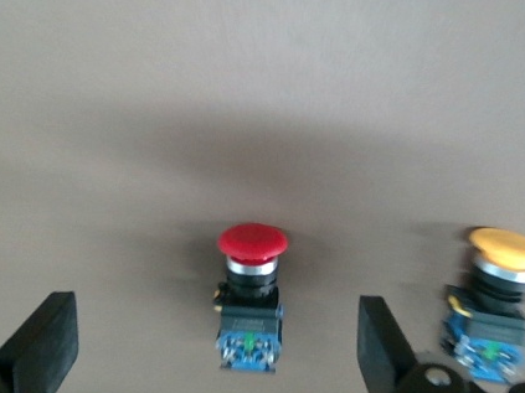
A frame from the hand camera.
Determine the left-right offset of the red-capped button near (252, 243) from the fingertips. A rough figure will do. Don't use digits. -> Right one centimetre
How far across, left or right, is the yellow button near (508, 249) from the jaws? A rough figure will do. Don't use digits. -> Right fifteen centimetres
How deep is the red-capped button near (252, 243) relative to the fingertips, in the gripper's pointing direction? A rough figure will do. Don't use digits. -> Ten centimetres
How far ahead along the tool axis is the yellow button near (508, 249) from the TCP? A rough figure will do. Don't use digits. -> Nine centimetres
